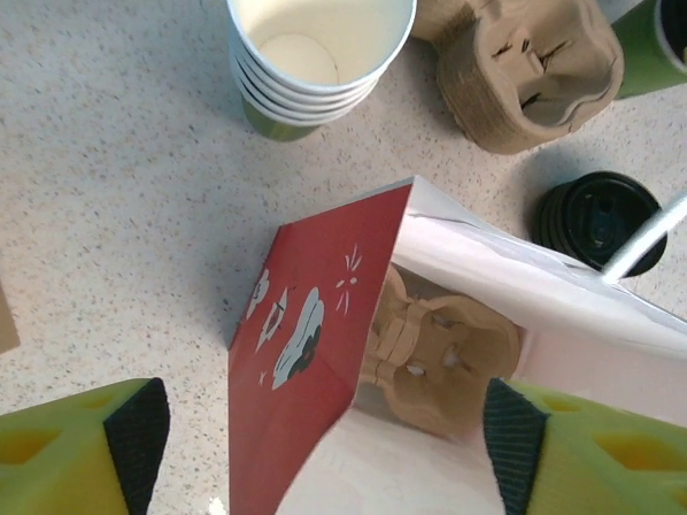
If the arm must stay on the far side of the brown cup carrier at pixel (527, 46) from the green cup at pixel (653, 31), which side of the brown cup carrier should it be on, left or right? Answer in JSON.
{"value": "left"}

Would a gripper entering from the left border of the photo reach the brown cup carrier sooner than one entering from the right border? Answer in JSON.
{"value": "no"}

Is a left pan the correct fix for the green cup being off-centre? Answer in JSON.
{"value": "no"}

